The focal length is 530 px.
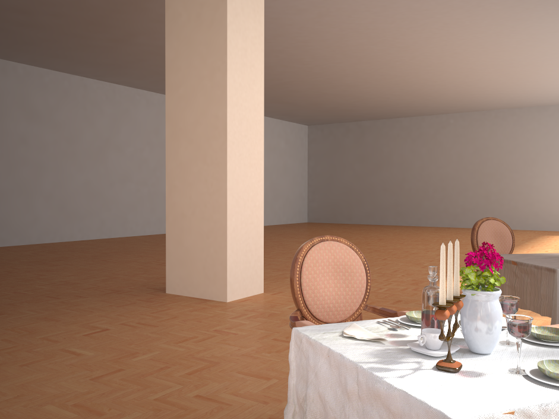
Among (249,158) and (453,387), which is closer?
(453,387)

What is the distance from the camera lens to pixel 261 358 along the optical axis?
11.8ft

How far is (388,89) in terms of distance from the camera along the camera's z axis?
1441cm

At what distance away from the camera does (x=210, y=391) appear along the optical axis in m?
2.97

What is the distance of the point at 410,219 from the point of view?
19.5 meters

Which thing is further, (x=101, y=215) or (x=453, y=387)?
(x=101, y=215)

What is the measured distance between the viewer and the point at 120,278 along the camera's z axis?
275 inches

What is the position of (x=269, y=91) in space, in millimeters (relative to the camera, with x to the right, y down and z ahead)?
(-265, -3278, 14635)

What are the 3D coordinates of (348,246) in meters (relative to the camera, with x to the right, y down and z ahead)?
(0.31, 0.17, 2.39)

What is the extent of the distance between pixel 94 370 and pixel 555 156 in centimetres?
1696

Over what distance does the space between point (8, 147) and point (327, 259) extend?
35.8 ft

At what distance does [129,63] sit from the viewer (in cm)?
1151

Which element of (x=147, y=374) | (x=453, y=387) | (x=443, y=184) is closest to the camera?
(x=453, y=387)

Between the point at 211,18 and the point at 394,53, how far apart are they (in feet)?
20.1

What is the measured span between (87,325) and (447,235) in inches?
483

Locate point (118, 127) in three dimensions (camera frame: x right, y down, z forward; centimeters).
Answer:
(-421, -214, 1371)

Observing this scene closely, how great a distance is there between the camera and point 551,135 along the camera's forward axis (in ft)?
55.3

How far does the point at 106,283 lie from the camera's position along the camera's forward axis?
260 inches

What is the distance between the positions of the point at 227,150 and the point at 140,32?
5.01 metres

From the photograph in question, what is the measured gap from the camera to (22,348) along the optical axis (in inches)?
149

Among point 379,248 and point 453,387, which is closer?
point 453,387

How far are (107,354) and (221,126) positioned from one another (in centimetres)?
267

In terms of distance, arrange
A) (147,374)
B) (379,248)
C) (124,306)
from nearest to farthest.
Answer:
(147,374)
(124,306)
(379,248)
